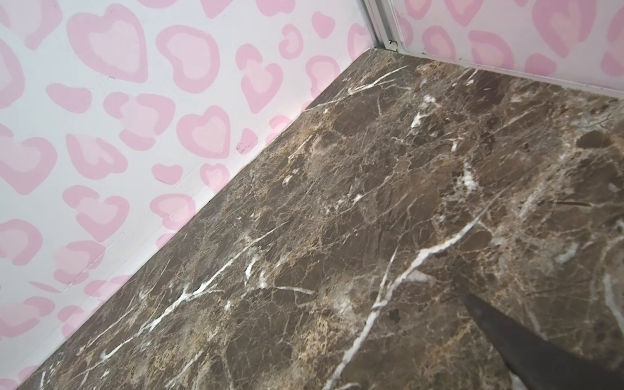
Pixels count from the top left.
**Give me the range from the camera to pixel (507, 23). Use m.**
0.29 meters

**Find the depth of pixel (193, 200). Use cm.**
48 centimeters

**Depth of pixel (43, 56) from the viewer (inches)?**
13 inches

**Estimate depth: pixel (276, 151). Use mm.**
444 millimeters

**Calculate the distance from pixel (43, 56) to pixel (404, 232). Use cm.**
42 centimeters

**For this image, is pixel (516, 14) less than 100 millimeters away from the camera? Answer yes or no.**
No

